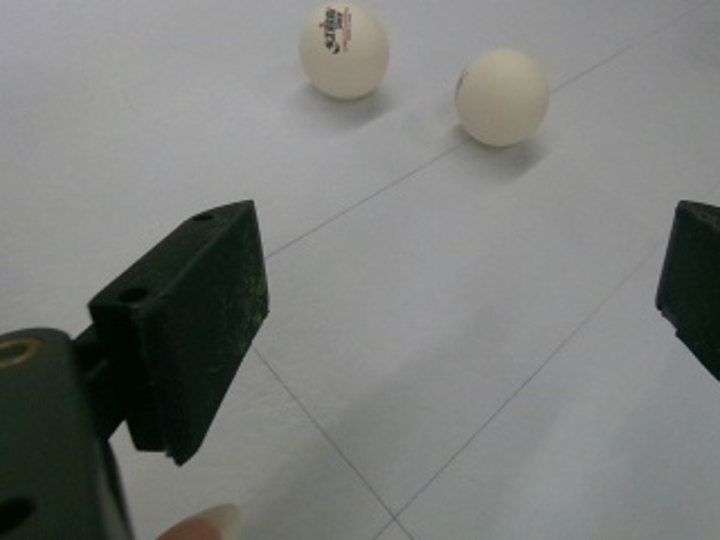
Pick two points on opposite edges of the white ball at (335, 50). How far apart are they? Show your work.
Physical size ≈ 3.7 cm
Edge pixels: (300, 50), (388, 50)
Apparent size = 388 − 300 = 88 px
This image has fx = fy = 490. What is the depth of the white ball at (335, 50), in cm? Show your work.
Depth = focal length × physical size / apparent size = 490 × 3.7 / 88 = 20.6 cm
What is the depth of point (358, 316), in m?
0.162
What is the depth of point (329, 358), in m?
0.152
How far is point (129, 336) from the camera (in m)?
0.064
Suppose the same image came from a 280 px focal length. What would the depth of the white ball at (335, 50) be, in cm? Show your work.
Depth = focal length × physical size / apparent size = 280 × 3.7 / 88 = 11.8 cm
